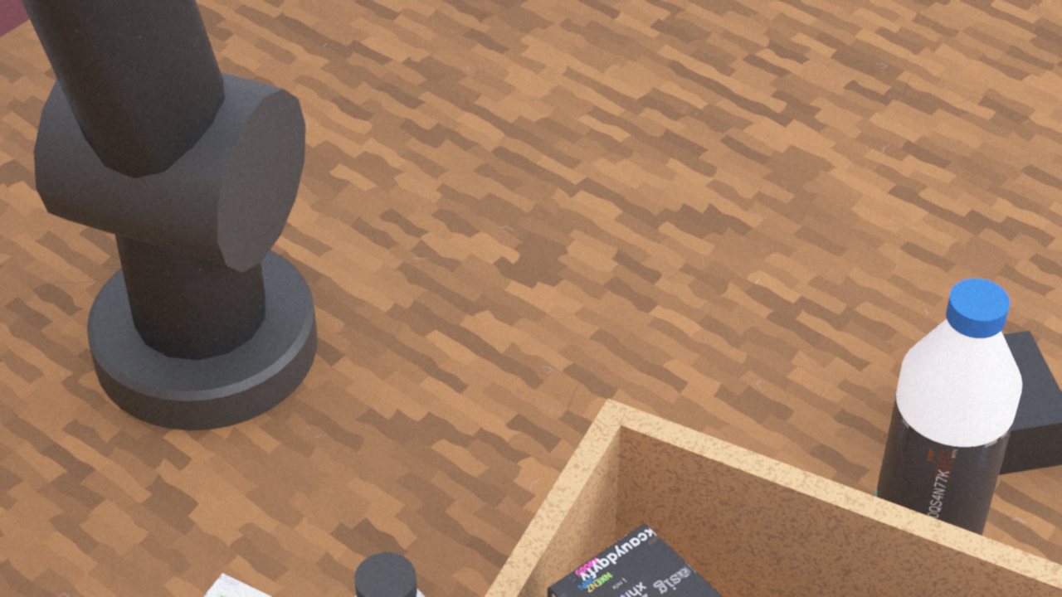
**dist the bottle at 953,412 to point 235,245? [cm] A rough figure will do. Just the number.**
40

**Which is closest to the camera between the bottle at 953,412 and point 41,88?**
bottle at 953,412

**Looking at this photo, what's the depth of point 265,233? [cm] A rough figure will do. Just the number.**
111

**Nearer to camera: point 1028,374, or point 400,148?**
point 1028,374

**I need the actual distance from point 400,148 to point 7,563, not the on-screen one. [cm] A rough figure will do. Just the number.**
41

